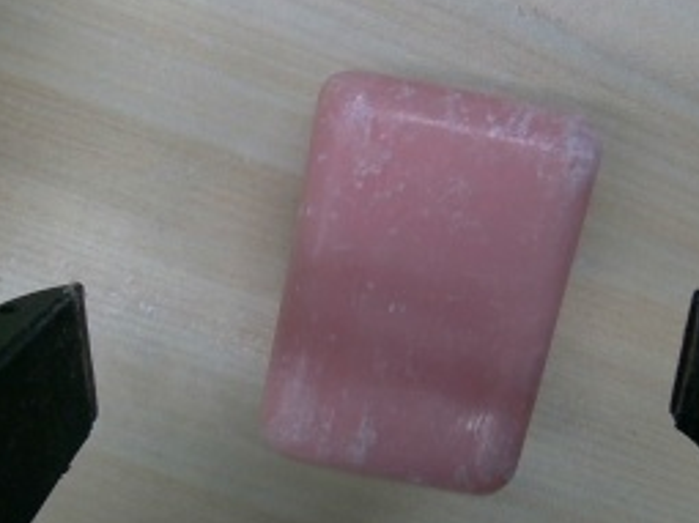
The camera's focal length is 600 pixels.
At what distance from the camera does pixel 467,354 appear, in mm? About 111 mm
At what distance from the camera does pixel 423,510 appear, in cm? About 15 cm
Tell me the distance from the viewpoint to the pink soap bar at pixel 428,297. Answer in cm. About 11 cm
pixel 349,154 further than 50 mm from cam Yes
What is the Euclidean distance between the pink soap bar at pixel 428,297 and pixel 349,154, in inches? About 1 in
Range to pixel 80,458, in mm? About 147 mm
